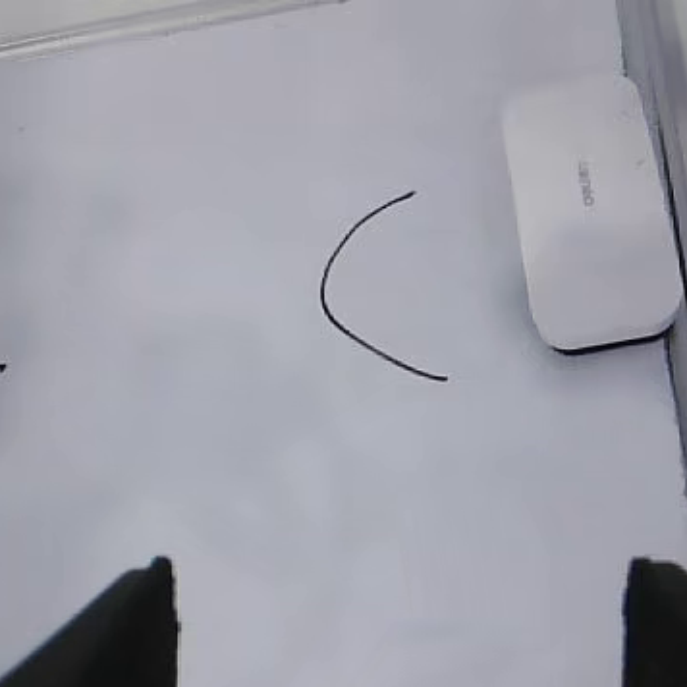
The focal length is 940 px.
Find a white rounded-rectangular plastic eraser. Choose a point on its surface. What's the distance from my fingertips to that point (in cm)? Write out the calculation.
Where the fingertips would meet: at (393, 626), depth ≈ 12.1 cm
White rounded-rectangular plastic eraser: at (601, 261), depth ≈ 39.0 cm
Ahead = object depth - fingertip depth = 39.0 - 12.1 = 26.9 cm
Right of the fingertips ≈ 8.3 cm
Down from the fingertips ≈ -9.4 cm
Straight-line distance = √(ahead² + right² + down²) = √(26.9² + 8.3² + (-9.4)²) = 29.7 cm
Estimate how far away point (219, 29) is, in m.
0.532
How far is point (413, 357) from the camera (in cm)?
42.8
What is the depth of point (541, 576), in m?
0.380
